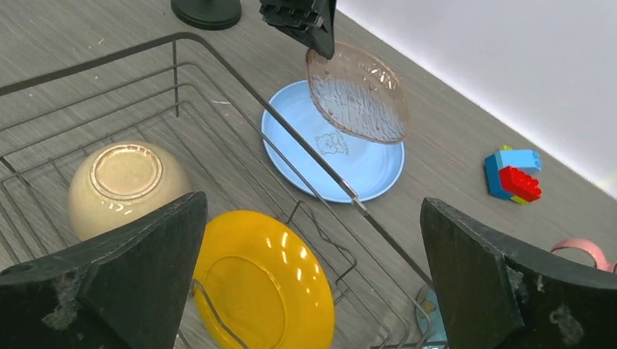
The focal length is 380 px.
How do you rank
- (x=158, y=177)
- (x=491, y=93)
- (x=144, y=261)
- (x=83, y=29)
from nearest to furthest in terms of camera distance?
(x=144, y=261) < (x=158, y=177) < (x=83, y=29) < (x=491, y=93)

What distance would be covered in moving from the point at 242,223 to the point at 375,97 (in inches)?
9.39

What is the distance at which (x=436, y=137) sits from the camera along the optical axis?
0.591m

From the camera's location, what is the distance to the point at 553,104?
0.613 metres

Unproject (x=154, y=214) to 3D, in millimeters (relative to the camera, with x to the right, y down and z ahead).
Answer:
(-48, 12, 119)

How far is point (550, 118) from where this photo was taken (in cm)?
63.0

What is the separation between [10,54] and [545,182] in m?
0.788

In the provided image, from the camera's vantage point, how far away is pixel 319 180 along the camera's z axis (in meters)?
0.477

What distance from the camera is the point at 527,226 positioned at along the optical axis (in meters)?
0.546

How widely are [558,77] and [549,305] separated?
0.652 meters

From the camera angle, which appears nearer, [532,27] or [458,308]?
[458,308]

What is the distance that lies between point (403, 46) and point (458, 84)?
122mm

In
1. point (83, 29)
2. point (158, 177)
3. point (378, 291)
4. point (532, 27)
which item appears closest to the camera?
point (158, 177)

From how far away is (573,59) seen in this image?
0.555 m

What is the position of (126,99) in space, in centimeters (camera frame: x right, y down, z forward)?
(-23.1, -9.5, 47.8)

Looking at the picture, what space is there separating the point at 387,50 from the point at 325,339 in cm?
53.6

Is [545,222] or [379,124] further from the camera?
[545,222]

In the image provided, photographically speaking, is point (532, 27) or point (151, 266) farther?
point (532, 27)

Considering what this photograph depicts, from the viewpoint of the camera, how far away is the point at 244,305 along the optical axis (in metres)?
0.313

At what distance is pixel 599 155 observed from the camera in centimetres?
62.3

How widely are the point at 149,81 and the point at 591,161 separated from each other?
726 mm

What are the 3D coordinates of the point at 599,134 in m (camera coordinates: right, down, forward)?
(0.481, -0.066, 0.602)

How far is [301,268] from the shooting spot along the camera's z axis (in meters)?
0.288
